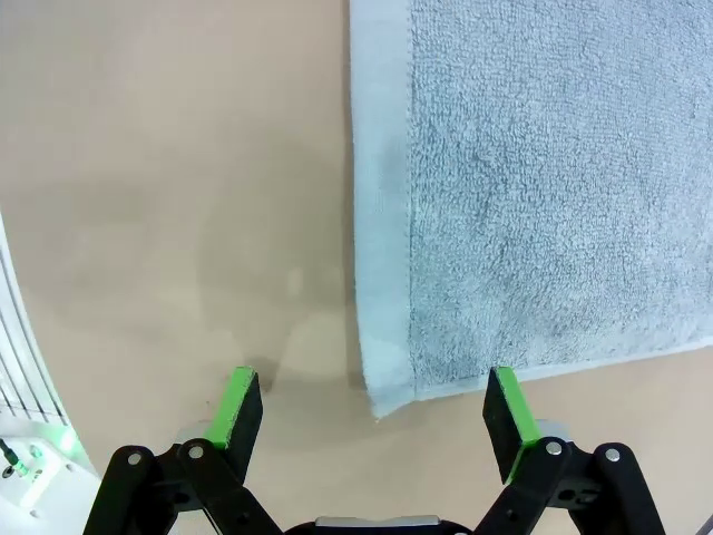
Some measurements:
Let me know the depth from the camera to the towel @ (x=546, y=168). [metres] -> I'd say 0.123 metres.
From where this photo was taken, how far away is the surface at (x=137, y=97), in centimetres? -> I'd say 10.7 centimetres.
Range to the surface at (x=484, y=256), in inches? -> The depth is 5.3 inches.
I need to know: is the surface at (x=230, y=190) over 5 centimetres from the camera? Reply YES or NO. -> YES
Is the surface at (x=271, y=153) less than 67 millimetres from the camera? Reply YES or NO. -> NO
